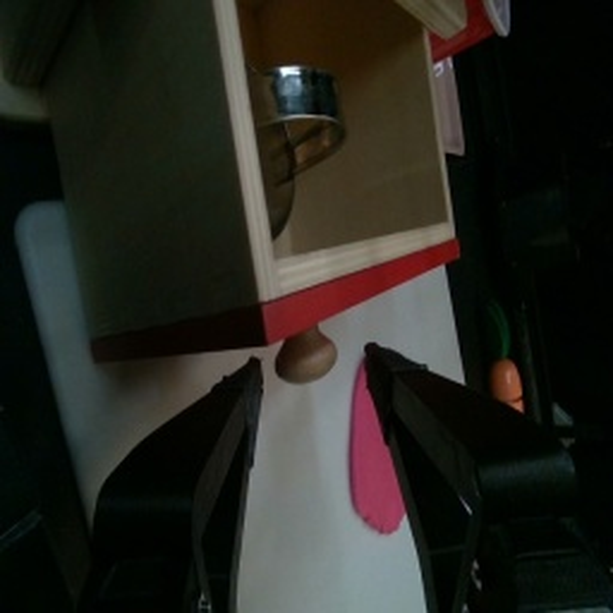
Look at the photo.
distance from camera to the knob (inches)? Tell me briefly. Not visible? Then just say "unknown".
The camera is separated from the knob by 4.8 inches.
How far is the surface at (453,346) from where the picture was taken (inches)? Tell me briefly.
The z-distance from the camera to the surface at (453,346) is 15.8 inches.
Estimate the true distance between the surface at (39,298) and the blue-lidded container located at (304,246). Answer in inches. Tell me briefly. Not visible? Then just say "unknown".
unknown
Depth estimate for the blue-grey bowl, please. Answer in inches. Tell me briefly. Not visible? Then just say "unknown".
unknown
